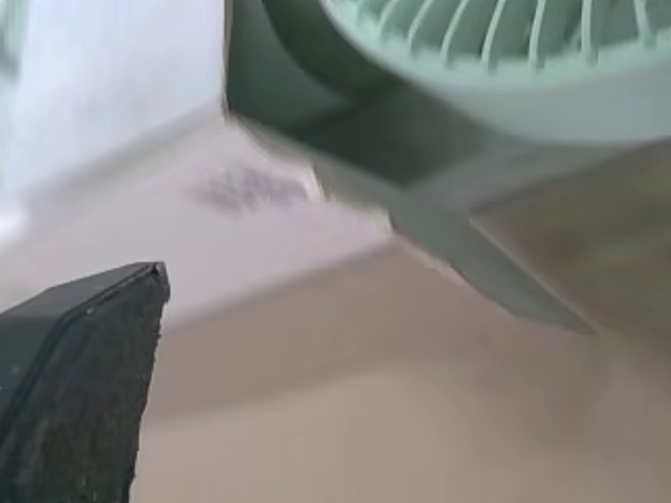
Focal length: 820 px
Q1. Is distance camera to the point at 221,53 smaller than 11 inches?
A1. Yes.

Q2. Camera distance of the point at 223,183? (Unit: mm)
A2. About 200 millimeters.

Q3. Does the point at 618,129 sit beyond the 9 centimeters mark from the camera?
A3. Yes.

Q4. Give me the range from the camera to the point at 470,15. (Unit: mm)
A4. About 138 millimeters.

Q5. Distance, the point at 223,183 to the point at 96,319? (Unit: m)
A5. About 0.123 meters.

